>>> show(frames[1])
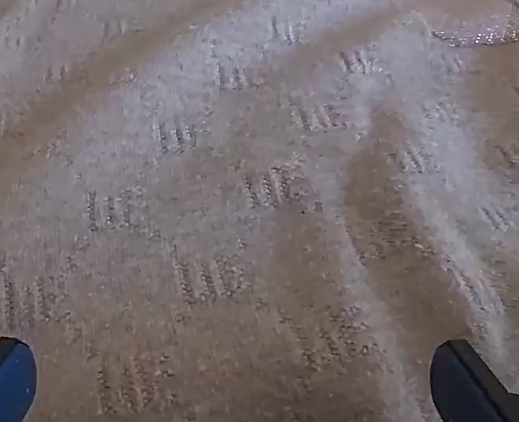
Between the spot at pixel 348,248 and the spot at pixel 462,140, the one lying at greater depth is the spot at pixel 462,140.
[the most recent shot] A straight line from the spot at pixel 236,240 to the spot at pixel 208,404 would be 64 millimeters long.
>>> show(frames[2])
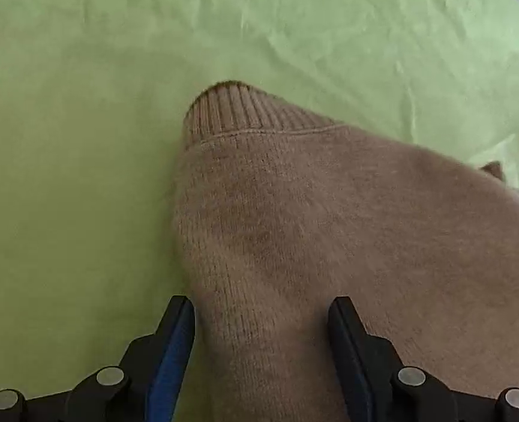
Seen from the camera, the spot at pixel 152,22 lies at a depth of 240 millimeters.
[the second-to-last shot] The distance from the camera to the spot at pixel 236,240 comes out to 187 millimeters.
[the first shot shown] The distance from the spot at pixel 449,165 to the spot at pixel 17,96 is 227 millimeters.
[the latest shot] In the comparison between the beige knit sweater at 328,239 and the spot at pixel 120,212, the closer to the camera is the beige knit sweater at 328,239.
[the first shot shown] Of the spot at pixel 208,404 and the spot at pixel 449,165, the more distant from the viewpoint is the spot at pixel 449,165.
